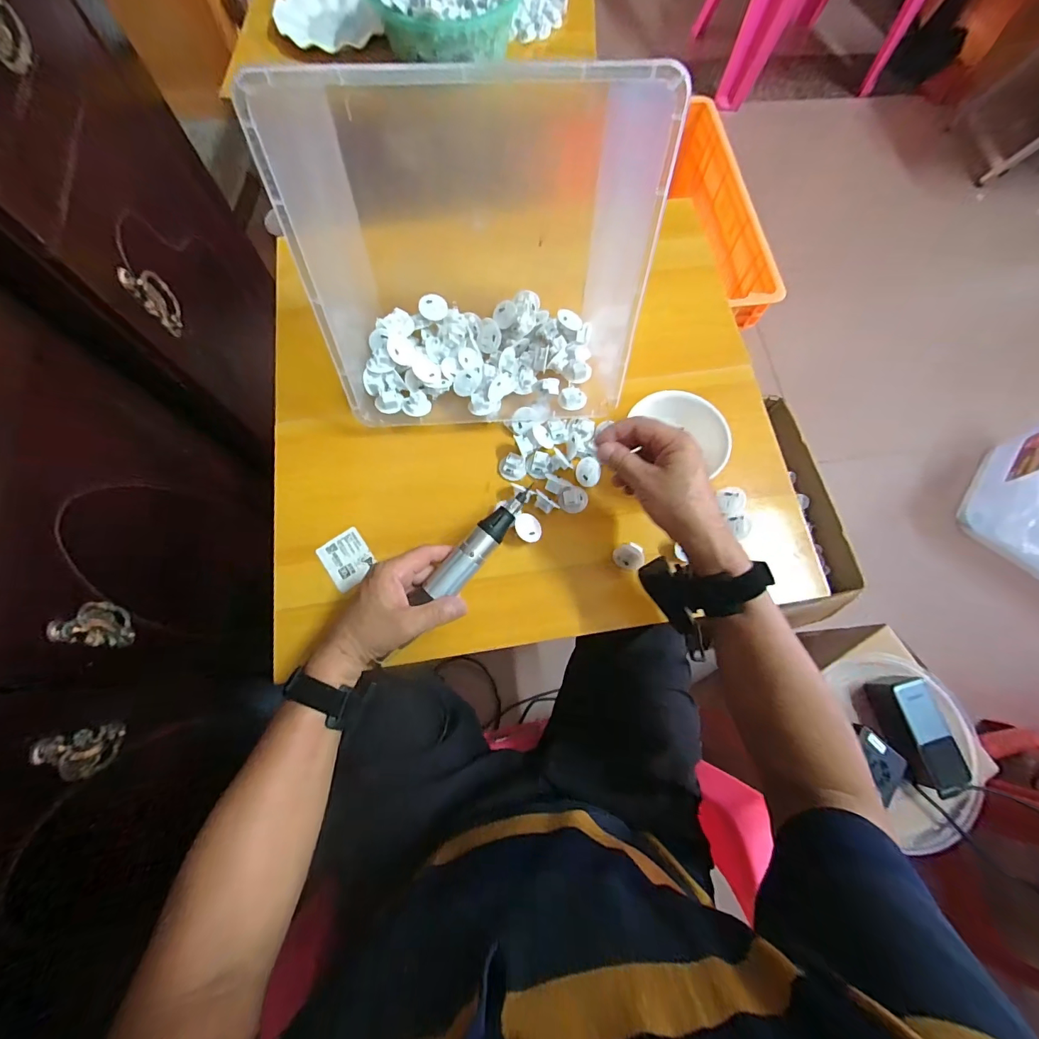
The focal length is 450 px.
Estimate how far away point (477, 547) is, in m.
0.444
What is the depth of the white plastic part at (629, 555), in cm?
50.8
